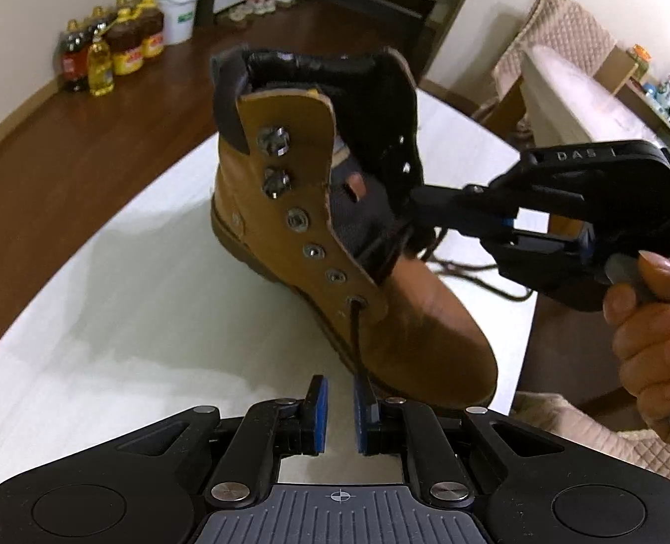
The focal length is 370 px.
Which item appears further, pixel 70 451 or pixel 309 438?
pixel 70 451

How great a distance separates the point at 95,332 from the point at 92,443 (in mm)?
87

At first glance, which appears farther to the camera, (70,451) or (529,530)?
(70,451)

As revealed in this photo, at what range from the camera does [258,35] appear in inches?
72.04

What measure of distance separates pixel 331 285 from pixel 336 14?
9.358ft

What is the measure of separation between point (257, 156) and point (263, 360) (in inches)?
6.33

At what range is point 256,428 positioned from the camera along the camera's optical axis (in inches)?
3.24

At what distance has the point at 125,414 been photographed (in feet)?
0.722

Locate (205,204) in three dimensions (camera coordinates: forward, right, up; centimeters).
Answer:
(33.2, -12.1, 6.4)

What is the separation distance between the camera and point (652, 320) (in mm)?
134

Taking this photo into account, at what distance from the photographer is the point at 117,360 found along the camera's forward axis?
0.238 m

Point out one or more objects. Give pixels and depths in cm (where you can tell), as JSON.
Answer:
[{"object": "dark brown lace", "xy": [357, 343]}, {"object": "tan leather boot", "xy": [318, 244], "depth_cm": 19.7}, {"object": "white counter", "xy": [105, 324], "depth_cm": 24.9}]

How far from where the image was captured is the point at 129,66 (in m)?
1.327

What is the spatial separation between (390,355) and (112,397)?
0.664 ft

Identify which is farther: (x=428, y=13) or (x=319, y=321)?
(x=428, y=13)

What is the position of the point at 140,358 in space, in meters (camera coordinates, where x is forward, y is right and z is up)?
(0.244, -0.145, -0.063)

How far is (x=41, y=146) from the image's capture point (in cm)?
107.9

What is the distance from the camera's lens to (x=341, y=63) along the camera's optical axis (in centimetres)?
21.5
